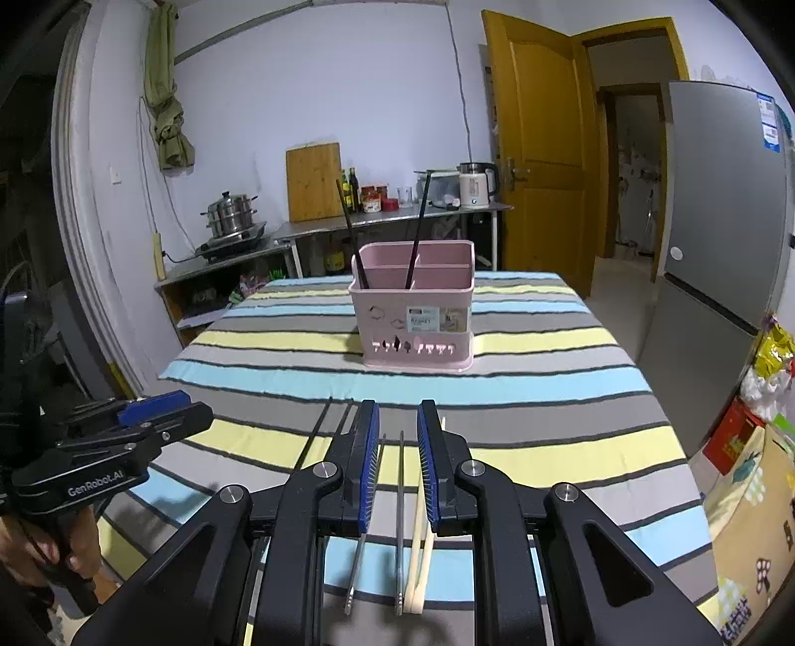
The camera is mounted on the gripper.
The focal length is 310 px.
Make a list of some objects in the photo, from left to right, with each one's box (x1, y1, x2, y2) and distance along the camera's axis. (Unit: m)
- stainless steel pot: [201, 191, 257, 238]; 1.245 m
- wooden cutting board: [286, 143, 343, 222]; 1.486 m
- pink plastic utensil holder: [349, 241, 475, 372]; 0.355 m
- white electric kettle: [458, 162, 500, 207]; 1.338 m
- wooden door: [482, 11, 599, 298]; 1.224 m

